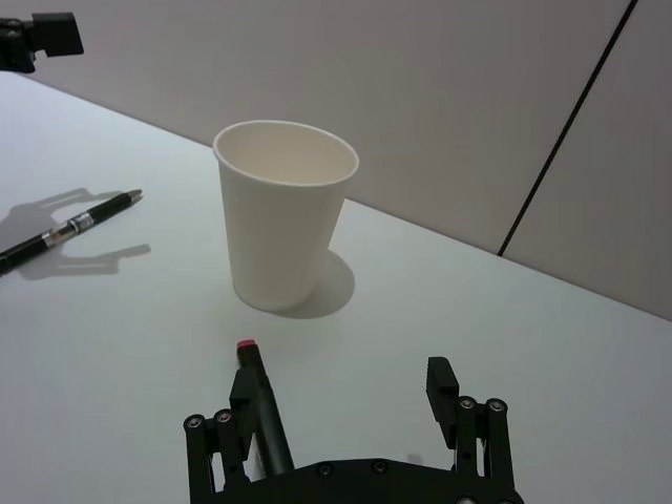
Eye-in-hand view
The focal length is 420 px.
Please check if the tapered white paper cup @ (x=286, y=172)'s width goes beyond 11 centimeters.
No
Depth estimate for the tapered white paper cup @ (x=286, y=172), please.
0.307 meters
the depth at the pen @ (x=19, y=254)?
0.300 meters
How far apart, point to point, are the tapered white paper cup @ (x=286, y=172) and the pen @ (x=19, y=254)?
0.204 meters
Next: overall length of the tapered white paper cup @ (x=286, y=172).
0.134 meters
